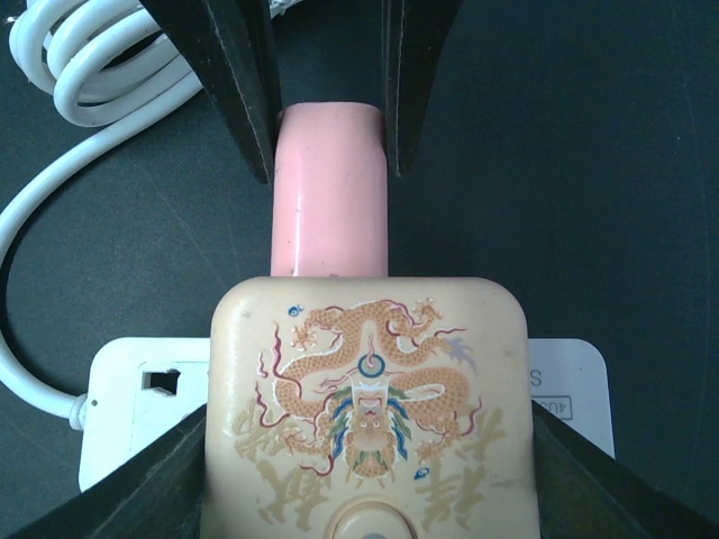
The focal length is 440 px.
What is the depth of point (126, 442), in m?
0.13
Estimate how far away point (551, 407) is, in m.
0.14
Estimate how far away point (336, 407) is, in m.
0.07
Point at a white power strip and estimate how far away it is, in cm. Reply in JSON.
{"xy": [148, 382], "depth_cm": 13.3}
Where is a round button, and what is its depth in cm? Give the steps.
Location: (373, 519)
Opposite edges: (339, 520), (404, 520)
Apparent size = 404 - 339 = 65 px
Actual size ≈ 1.0 cm
Depth = focal length × actual size / apparent size = 440 × 1.0 / 65 = 6.8 cm
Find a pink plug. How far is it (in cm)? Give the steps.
Location: (330, 162)
Opposite edges: (274, 189), (385, 189)
Apparent size = 385 - 274 = 111 px
Actual size ≈ 2.6 cm
Depth = focal length × actual size / apparent size = 440 × 2.6 / 111 = 10.3 cm
